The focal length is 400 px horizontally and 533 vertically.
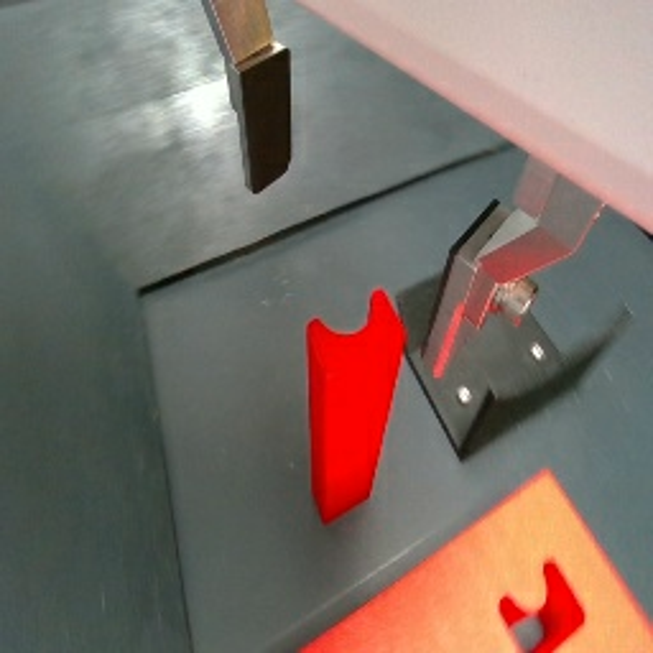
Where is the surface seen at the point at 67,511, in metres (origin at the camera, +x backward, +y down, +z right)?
(-0.226, 0.078, -0.144)

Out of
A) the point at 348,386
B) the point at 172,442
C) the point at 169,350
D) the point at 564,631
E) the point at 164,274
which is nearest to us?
the point at 348,386

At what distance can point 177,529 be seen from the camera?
11.01 inches

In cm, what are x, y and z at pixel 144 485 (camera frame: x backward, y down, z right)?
(-27.2, 8.1, -12.0)

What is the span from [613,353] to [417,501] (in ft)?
0.685

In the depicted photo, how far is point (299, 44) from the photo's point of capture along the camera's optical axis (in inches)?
15.31

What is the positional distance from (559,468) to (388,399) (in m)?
0.184

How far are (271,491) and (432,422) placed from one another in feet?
0.430

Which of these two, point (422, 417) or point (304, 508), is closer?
point (304, 508)

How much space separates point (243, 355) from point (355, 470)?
5.70 inches

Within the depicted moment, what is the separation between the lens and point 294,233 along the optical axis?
0.413 m

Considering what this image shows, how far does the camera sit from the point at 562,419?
316 millimetres

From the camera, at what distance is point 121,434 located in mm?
279

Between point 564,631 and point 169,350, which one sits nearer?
point 564,631

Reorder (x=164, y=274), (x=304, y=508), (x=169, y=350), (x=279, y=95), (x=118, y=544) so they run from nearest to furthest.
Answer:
(x=279, y=95), (x=118, y=544), (x=304, y=508), (x=169, y=350), (x=164, y=274)

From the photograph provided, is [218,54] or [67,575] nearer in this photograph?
[67,575]

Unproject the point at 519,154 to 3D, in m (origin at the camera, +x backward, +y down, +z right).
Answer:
(-0.474, -0.157, 0.239)

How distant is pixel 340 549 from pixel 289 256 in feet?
0.703

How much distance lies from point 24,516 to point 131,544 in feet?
0.195

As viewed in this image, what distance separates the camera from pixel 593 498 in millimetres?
287

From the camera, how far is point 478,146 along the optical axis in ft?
1.507

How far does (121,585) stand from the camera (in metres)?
0.228

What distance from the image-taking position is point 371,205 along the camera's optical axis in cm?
43.2
